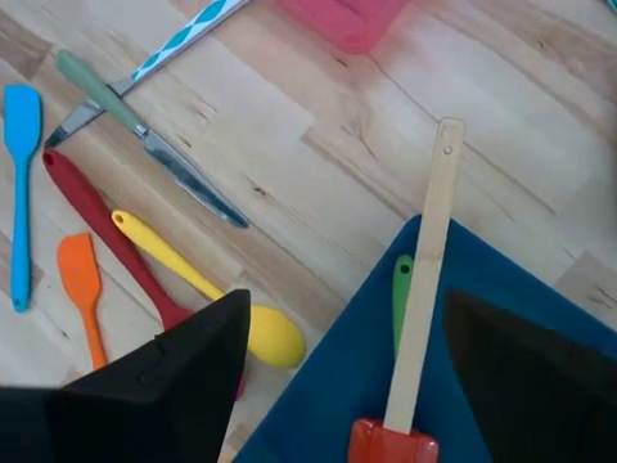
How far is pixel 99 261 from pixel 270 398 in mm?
194

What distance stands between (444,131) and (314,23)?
153mm

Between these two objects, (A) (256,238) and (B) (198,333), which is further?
(A) (256,238)

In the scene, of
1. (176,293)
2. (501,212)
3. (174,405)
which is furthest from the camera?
(176,293)

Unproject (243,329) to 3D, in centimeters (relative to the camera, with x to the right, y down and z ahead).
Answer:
(-1.5, 2.3, 9.7)

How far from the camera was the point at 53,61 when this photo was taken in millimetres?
369

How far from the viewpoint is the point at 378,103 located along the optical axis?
315mm

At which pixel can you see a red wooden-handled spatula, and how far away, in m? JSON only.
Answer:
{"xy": [424, 297], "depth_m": 0.258}

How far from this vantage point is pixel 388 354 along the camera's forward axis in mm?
321

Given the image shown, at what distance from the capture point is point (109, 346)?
14.74 inches

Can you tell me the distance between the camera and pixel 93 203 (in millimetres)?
356

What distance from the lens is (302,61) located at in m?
0.324

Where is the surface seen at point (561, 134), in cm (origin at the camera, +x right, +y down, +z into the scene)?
(17.7, -6.8, 29.0)

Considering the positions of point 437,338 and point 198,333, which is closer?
point 198,333

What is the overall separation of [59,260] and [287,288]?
8.45 inches

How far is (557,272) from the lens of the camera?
0.296 meters

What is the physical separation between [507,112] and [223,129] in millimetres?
217

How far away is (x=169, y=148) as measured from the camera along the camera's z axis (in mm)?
348
